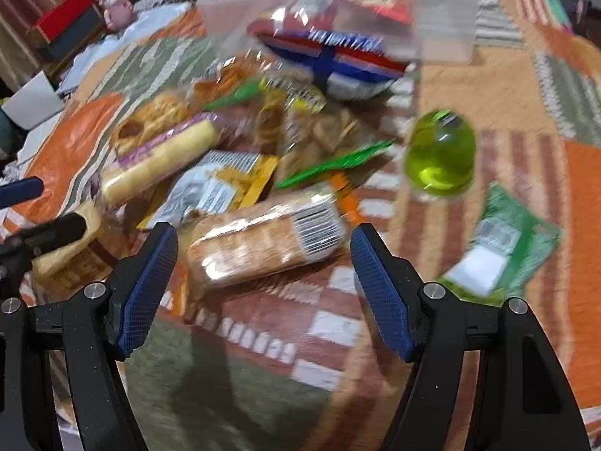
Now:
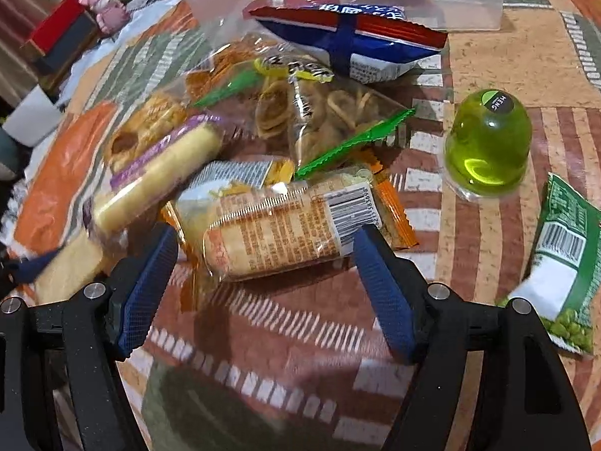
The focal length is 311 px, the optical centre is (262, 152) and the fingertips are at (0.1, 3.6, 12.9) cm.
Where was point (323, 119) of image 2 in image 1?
[309, 141]
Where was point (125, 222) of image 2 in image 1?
[128, 196]
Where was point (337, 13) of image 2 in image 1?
[321, 44]
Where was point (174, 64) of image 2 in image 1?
[180, 67]
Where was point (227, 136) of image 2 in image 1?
[225, 133]
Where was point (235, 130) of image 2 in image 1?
[233, 129]
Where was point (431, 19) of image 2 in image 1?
[410, 50]
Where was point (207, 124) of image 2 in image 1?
[208, 122]
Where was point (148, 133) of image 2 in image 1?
[153, 125]
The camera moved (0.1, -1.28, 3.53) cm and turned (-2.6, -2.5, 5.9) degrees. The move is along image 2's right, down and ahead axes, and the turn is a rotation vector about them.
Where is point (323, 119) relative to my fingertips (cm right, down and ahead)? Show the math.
Same point in image 1: (309, 141)
Lens distortion: small
Without the rotation = (309, 141) rotated by (2.6, 2.5, -5.9) degrees = (321, 121)
Disparity in x = 321 - 323 = -2 px, too small to triangulate
Estimated depth ≈ 13.8 cm
Right of the camera = (x - centre x) · depth / focal length = (323 - 262) · 13.8 / 311 = 2.7 cm
Down from the camera = (y - centre y) · depth / focal length = (119 - 152) · 13.8 / 311 = -1.5 cm
Offset = (right, down, depth) - fingertips = (2.7, -1.5, 13.8) - (0.1, 3.6, 12.9) = (2.6, -5.1, 0.9) cm
Between the fingers? no
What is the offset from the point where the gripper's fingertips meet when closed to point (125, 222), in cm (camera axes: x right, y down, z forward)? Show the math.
Same point in image 1: (128, 196)
Lens distortion: too large to triangulate
Estimated depth ≈ 16.4 cm
Right of the camera ≈ -7.9 cm
Down from the camera ≈ 4.0 cm
Offset = (right, down, depth) - fingertips = (-7.9, 4.0, 16.4) - (0.1, 3.6, 12.9) = (-8.0, 0.4, 3.5) cm
Between the fingers? no
